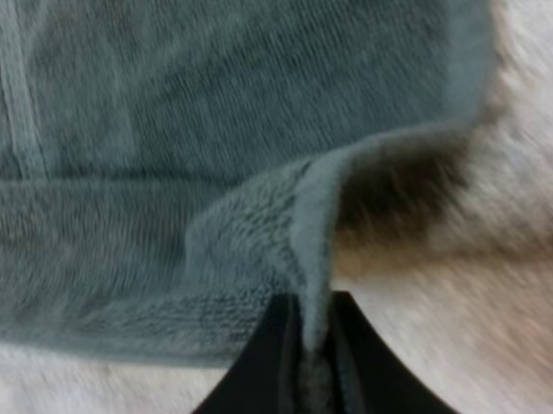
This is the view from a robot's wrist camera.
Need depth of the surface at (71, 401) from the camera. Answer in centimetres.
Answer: about 27.4 cm
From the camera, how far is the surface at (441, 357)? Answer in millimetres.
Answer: about 164 mm
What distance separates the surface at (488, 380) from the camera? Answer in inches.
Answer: about 6.2 in
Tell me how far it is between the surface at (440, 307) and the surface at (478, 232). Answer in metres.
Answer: about 0.026 m
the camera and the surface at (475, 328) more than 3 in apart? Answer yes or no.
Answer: yes
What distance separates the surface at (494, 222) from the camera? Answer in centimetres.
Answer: about 15.1 cm
